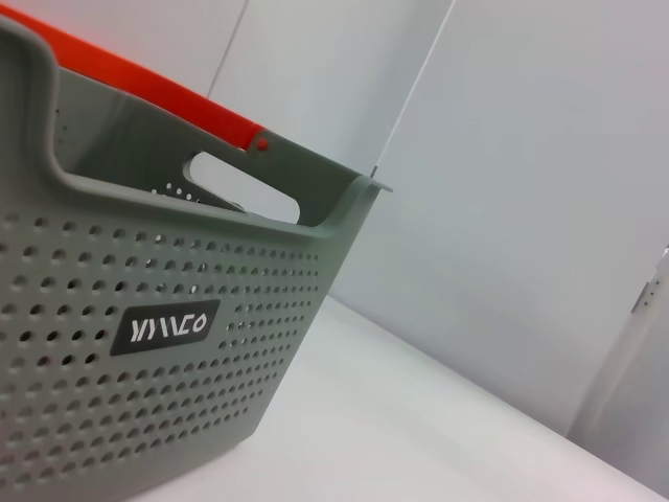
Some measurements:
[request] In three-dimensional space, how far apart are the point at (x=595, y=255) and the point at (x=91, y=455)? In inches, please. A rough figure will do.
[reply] 28 inches
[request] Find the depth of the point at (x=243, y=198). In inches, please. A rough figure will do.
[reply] 29 inches
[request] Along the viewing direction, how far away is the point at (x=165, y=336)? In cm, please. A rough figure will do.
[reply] 27 centimetres
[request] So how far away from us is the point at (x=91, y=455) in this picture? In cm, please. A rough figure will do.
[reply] 27 centimetres
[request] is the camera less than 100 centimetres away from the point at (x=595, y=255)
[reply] yes
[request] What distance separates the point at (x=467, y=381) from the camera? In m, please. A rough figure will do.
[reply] 0.83 metres
